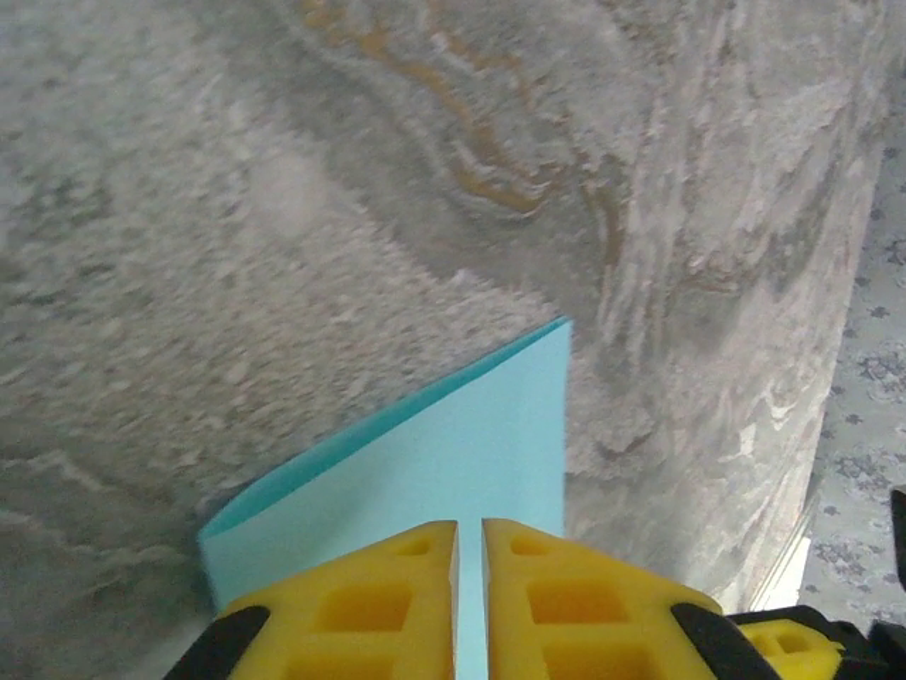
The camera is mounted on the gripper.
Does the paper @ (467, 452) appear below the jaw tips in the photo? no
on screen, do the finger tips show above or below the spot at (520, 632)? above
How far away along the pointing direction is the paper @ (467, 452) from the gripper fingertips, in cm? 3.4
